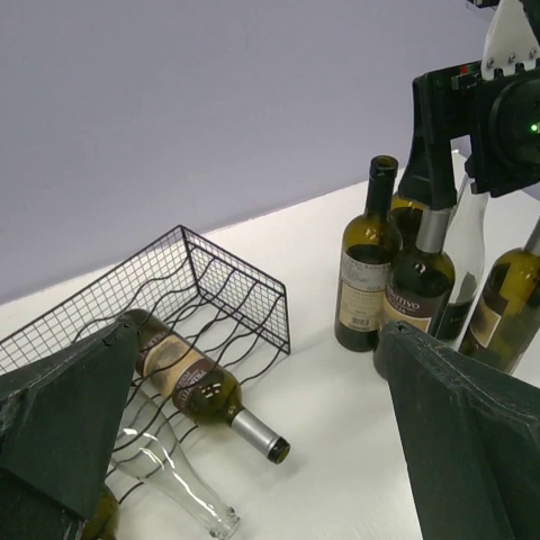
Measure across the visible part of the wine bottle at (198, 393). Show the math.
True size ~ 6.8 cm
Opposite edges: (184, 413), (219, 366)
Size in the image = sqrt((219 - 184)**2 + (413 - 366)**2) = 59 px
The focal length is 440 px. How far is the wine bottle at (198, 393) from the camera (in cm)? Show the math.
Depth = focal length * true size / size in the image = 440 * 6.8 / 59 = 50.7 cm
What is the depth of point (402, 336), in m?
0.129
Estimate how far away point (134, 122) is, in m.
0.672
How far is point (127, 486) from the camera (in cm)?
51.5
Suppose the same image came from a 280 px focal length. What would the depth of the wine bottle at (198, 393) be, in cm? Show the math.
Depth = focal length * true size / size in the image = 280 * 6.8 / 59 = 32.3 cm
